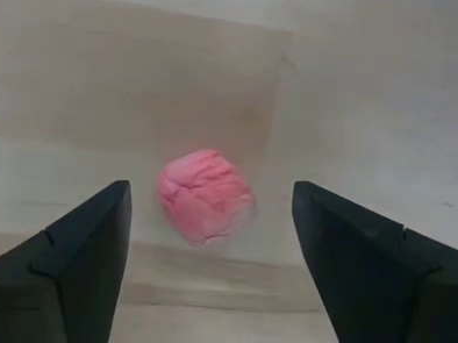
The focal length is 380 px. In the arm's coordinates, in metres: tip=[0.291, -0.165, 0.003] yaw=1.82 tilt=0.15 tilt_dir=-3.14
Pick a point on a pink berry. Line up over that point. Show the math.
Pink berry: at (206, 195)
Where the gripper would land: (222, 197)
Gap right in the picture ≈ -0.007 m
Gap up in the picture ≈ 0.006 m
Picture right, in the arm's axes = (cos(yaw), sin(yaw)) = (cos(1.82), sin(1.82)) = (-0.247, 0.969)
Picture up, in the arm's axes = (-sin(yaw), cos(yaw)) = (-0.969, -0.247)
Move = gap right · picture right + gap up · picture up = -0.007 · (-0.247, 0.969) + 0.006 · (-0.969, -0.247) = (-0.004, -0.008) m
Target = tip + move = (0.291, -0.165) + (-0.004, -0.008) = (0.287, -0.173) m
Length of the move = √((-0.004)² + (-0.008)²) = 0.009 m
Already lined up (within 0.02 m)? 0.009 < 0.02, so yes
